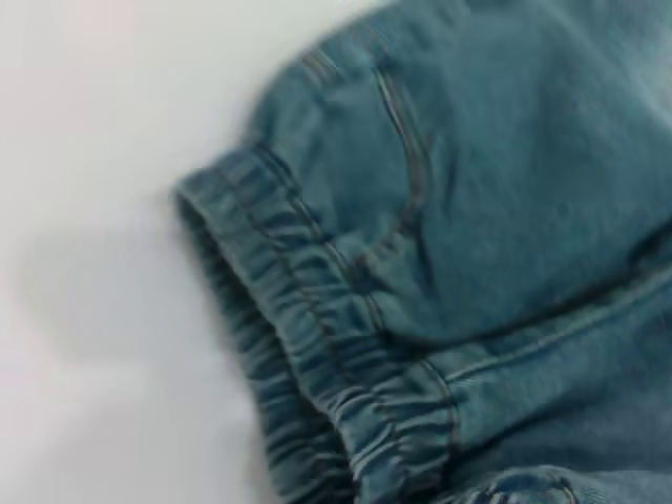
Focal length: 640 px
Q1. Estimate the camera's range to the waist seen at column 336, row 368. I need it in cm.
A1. Maybe 25.2 centimeters.

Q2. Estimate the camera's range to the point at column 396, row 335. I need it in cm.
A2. Maybe 25.9 centimeters.

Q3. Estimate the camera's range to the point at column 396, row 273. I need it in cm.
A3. Maybe 27.5 centimeters.

